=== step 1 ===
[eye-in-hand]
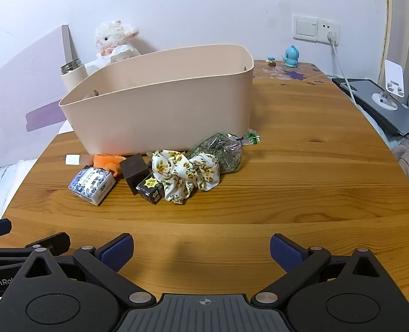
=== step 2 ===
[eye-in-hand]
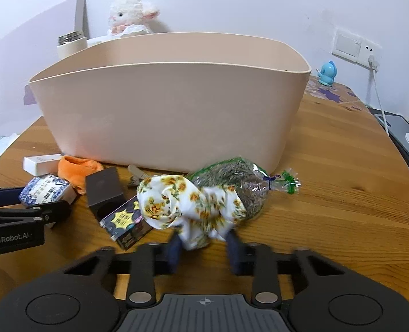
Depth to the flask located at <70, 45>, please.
306 millimeters
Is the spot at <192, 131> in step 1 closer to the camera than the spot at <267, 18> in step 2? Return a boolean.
true
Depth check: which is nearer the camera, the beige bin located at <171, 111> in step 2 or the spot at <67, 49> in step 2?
the beige bin located at <171, 111> in step 2
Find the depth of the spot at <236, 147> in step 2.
177 millimeters
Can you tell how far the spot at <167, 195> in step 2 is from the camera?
126 millimeters
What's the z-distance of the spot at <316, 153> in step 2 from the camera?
259 millimeters
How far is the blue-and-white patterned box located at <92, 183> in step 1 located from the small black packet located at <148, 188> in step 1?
92 millimeters
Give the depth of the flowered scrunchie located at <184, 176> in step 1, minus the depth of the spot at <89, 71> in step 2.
92 millimeters
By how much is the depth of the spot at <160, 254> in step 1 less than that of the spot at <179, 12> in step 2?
304 millimeters
